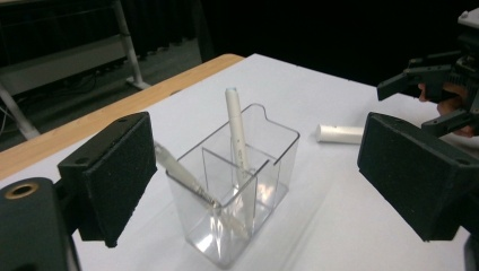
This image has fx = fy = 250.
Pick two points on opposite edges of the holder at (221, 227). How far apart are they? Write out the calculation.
True size ≈ 15.0 cm
Opposite edges: (185, 237), (273, 122)
Size in the image = √((273 - 185)² + (237 - 122)²) = 145 px
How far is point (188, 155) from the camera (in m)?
0.213
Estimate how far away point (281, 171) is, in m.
0.247
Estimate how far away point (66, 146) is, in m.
0.398
